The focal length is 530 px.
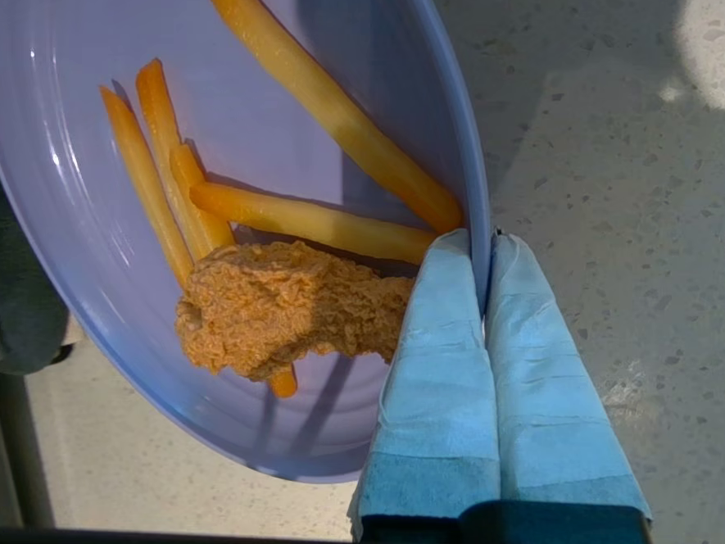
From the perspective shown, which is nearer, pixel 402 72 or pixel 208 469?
pixel 402 72

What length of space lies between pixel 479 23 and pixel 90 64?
141 millimetres

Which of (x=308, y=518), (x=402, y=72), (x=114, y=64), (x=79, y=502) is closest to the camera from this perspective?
(x=402, y=72)

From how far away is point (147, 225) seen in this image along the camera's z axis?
8.71 inches

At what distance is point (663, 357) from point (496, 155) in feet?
0.302

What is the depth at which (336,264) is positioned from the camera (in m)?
0.170

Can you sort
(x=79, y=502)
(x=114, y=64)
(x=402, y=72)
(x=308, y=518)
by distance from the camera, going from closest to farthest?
(x=402, y=72)
(x=114, y=64)
(x=308, y=518)
(x=79, y=502)

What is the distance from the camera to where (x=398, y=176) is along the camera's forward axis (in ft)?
0.500

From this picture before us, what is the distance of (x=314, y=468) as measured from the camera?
7.32 inches

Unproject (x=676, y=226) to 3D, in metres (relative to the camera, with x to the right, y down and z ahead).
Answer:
(0.102, -0.015, 0.160)

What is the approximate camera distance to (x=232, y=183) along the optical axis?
0.655 ft

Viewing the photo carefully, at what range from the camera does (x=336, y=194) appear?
0.176 metres

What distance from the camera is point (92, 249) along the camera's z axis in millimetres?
227

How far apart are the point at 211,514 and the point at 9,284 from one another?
0.166 m

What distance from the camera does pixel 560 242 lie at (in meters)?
0.178

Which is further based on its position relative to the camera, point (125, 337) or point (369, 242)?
point (125, 337)

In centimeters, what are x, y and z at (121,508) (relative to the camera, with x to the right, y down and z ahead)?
(-15.6, 15.5, 36.1)

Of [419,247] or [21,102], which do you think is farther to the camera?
[21,102]

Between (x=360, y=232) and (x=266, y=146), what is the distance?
4.9cm

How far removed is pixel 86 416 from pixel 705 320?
0.343m

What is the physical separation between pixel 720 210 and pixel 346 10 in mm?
128

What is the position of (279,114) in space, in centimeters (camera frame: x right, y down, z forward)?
(-2.7, -5.2, 17.9)

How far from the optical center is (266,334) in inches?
6.85
